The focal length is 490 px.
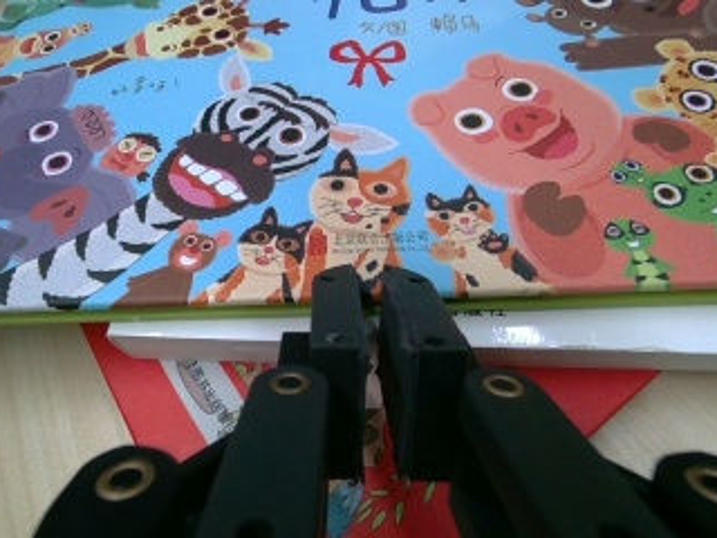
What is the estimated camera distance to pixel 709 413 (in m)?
0.123

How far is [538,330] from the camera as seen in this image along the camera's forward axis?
0.326 ft

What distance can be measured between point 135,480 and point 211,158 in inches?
3.49

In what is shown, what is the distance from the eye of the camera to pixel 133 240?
107 millimetres

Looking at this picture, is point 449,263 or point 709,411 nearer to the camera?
point 449,263

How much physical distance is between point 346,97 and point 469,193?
0.161 ft

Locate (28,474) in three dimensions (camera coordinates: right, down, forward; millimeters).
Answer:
(-86, 54, 119)

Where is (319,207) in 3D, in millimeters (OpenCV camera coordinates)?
(-9, -14, 111)

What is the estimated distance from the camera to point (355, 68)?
0.145 m

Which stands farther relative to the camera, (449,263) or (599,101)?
(599,101)

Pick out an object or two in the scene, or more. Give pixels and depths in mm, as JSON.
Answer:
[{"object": "red booklet", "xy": [184, 393], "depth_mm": 117}, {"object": "white book", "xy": [565, 337], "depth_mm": 98}]

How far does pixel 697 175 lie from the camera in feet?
0.369

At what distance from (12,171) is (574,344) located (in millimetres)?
152

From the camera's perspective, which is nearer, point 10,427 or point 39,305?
point 39,305

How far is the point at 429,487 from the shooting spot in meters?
0.107

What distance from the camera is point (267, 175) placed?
118mm

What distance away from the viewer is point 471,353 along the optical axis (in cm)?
7.0

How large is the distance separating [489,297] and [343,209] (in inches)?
1.44
